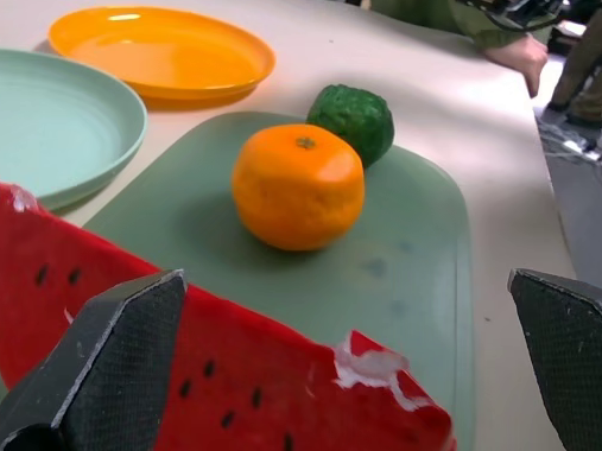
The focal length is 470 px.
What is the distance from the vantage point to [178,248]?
255 mm

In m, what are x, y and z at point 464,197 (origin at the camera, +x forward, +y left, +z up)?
(0.355, -0.125, 0.021)

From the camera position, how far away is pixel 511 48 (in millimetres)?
675

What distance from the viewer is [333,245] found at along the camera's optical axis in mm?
282

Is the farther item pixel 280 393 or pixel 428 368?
pixel 428 368

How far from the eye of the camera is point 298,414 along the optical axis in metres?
0.12

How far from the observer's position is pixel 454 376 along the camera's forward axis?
219 mm

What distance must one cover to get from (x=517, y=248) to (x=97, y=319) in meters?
0.30

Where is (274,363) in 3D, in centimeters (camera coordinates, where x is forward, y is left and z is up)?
(11.9, 0.7, -3.6)

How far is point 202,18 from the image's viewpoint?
518 millimetres

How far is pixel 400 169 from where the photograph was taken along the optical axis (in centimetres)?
37.1

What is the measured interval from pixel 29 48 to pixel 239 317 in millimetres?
437

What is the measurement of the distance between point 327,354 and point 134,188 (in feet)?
0.71

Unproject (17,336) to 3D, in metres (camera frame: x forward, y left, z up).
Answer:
(0.148, 0.091, -0.036)

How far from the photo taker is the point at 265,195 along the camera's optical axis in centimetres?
24.0

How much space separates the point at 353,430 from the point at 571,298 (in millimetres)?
61

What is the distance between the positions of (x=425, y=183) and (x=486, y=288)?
0.369ft

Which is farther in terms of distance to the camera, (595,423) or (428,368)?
(428,368)

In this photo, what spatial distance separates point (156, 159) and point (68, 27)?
0.21 metres

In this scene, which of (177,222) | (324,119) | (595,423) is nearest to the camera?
(595,423)

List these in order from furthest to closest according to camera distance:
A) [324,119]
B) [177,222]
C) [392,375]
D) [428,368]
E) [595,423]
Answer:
1. [324,119]
2. [177,222]
3. [428,368]
4. [392,375]
5. [595,423]

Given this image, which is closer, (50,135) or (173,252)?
(173,252)

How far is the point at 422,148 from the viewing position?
0.41 meters
